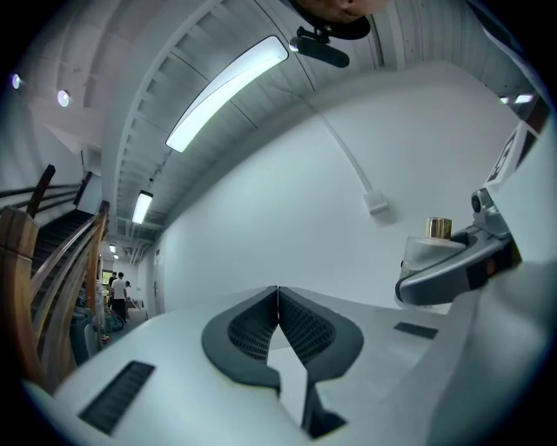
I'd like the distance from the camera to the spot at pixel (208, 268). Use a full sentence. The spot at pixel (208, 268) is at a depth of 1.100 meters.
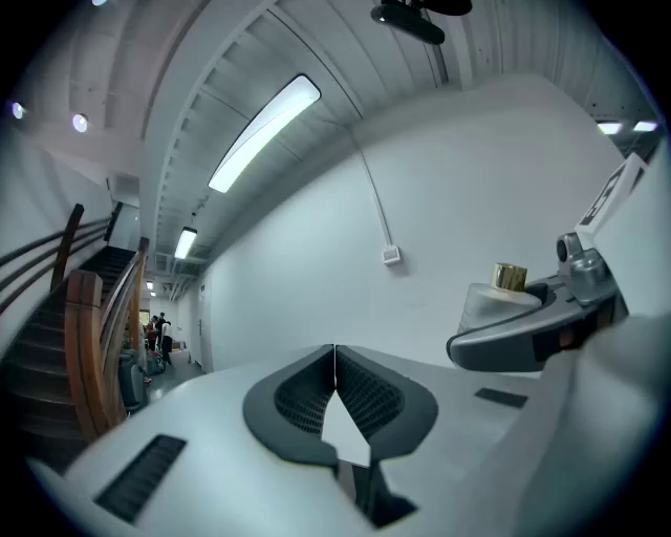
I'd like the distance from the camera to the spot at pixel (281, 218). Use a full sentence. The spot at pixel (281, 218) is at a depth of 1.433 meters.
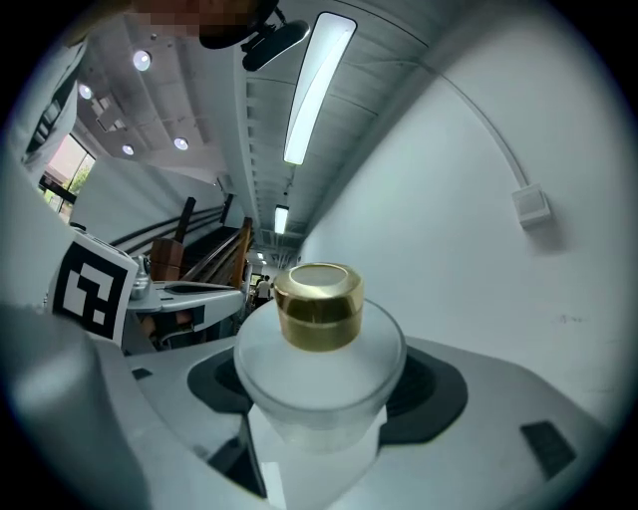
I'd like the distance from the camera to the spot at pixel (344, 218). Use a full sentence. The spot at pixel (344, 218) is at a depth of 1.420 meters.
